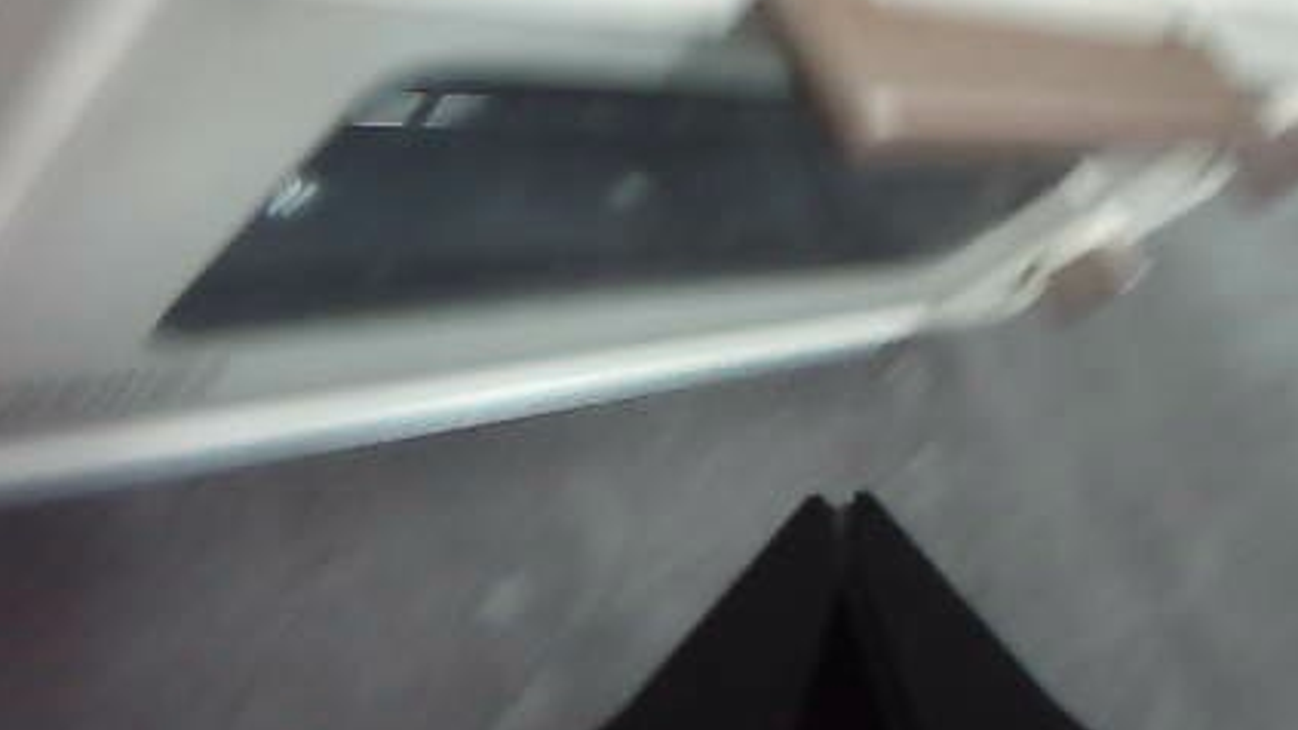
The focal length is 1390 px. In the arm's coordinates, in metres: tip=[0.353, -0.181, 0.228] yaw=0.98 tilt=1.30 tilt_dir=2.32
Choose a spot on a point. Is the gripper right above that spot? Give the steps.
Point: at (848, 519)
Spot straight below the gripper: below the picture
Error right in the picture: about -0.006 m
Error up in the picture: about -0.005 m (as if seen from straight overhead; perspective puts the point's pixel above the landing spot)
Picture right, in the arm's axes = (cos(yaw), sin(yaw)) = (cos(0.98), sin(0.98)) = (0.557, 0.830)
Picture up, in the arm's axes = (-sin(yaw), cos(yaw)) = (-0.830, 0.557)
Move = error right * picture right + error up * picture up = -0.006 * (0.557, 0.830) + (-0.005) * (-0.830, 0.557) = (0.001, -0.008) m
Goal = tip + move = (0.353, -0.181) + (0.001, -0.008) = (0.354, -0.189) m
Length of the move = sqrt(0.001^2 + (-0.008)^2) = 0.008 m
Lined up (within 0.02 m)? 0.008 < 0.02, so yes
